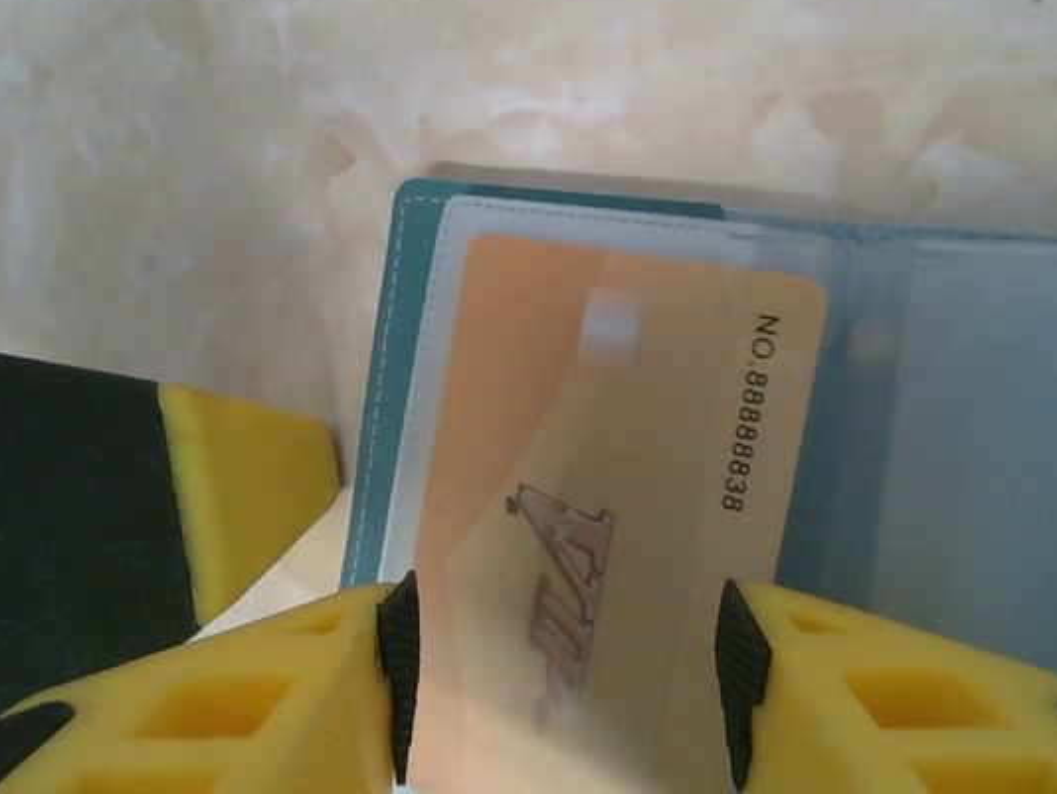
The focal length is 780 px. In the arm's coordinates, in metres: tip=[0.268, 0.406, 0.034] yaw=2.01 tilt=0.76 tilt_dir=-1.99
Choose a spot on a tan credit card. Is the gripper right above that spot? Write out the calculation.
Tan credit card: at (602, 478)
Going straight down, the gripper lands at: (616, 599)
Gap right in the image ≈ -0.001 m
Gap up in the image ≈ 0.016 m
Image right, in the arm's axes = (cos(yaw), sin(yaw)) = (cos(2.01), sin(2.01)) = (-0.425, 0.905)
Image up, in the arm's axes = (-sin(yaw), cos(yaw)) = (-0.905, -0.425)
Move = gap right × image right + gap up × image up = -0.001 × (-0.425, 0.905) + 0.016 × (-0.905, -0.425) = (-0.014, -0.008) m
Goal = tip + move = (0.268, 0.406) + (-0.014, -0.008) = (0.254, 0.398) m
Distance to move = √((-0.014)² + (-0.008)²) = 0.016 m
Lined up (within 0.02 m)? 0.016 < 0.02, so yes
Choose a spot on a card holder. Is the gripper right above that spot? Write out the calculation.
Card holder: at (1038, 438)
Going straight down, the gripper lands at: (616, 599)
Gap right in the image ≈ 0.050 m
Gap up in the image ≈ 0.022 m
Image right, in the arm's axes = (cos(yaw), sin(yaw)) = (cos(2.01), sin(2.01)) = (-0.425, 0.905)
Image up, in the arm's axes = (-sin(yaw), cos(yaw)) = (-0.905, -0.425)
Move = gap right × image right + gap up × image up = 0.050 × (-0.425, 0.905) + 0.022 × (-0.905, -0.425) = (-0.041, 0.036) m
Goal = tip + move = (0.268, 0.406) + (-0.041, 0.036) = (0.227, 0.442) m
Distance to move = √((-0.041)² + 0.036²) = 0.055 m
Lined up (within 0.02 m)? 0.055 ≥ 0.02, so no
